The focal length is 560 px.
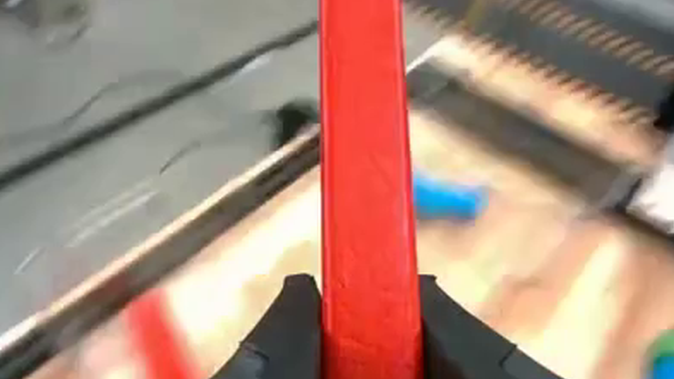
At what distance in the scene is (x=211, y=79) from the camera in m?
2.100

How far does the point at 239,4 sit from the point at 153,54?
21.61 inches

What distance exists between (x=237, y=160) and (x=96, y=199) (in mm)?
449

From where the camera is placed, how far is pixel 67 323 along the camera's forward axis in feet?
1.318

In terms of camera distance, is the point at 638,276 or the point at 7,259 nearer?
the point at 638,276

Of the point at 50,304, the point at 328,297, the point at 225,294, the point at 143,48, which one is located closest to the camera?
the point at 328,297

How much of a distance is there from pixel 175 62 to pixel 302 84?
1.652 ft

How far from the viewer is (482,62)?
763 millimetres

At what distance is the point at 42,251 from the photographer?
1.457 meters

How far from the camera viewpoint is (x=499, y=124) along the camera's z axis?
663mm

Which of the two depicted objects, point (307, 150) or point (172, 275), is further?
point (307, 150)

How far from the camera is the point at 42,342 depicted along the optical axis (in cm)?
39.0

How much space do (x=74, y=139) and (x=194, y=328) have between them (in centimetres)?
155.4

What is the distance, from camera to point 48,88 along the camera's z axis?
1.935m

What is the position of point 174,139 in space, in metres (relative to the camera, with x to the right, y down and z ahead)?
(-0.546, -0.165, 1.841)

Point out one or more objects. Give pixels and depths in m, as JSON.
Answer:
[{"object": "red block", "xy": [369, 163], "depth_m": 0.092}]

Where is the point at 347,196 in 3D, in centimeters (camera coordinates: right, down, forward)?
(0.2, 0.1, 9.1)

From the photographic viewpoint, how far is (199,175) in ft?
5.706
